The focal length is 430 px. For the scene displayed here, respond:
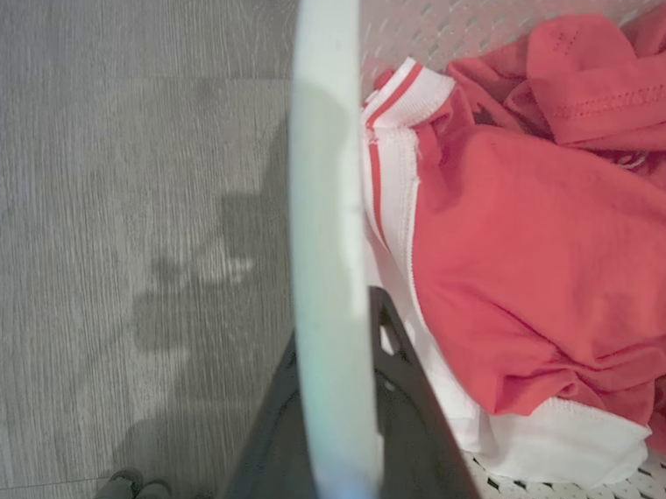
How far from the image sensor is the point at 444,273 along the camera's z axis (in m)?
0.155

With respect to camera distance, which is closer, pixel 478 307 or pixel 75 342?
pixel 478 307

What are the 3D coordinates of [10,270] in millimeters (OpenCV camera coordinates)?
(-242, 15, 333)

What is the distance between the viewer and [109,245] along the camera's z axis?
0.340 meters

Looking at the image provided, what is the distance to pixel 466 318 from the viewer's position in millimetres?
160

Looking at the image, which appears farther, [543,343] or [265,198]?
[265,198]

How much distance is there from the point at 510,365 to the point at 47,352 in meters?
0.337

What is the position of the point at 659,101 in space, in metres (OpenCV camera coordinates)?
(0.119, -0.054, 0.146)

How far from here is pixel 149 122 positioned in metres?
0.343

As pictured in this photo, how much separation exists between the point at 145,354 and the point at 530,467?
28.8cm

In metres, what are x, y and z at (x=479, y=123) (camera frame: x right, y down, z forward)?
(0.061, -0.053, 0.176)

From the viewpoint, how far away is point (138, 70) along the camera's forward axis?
0.342m

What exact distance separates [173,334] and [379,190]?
260 mm

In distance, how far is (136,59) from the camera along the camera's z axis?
1.121 feet

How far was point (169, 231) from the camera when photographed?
1.135ft

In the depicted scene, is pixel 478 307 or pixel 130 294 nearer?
pixel 478 307

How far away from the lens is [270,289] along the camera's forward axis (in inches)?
14.14

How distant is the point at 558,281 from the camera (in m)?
0.161

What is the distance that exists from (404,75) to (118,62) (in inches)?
10.81

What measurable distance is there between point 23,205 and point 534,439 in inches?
14.66

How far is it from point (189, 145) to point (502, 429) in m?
0.297
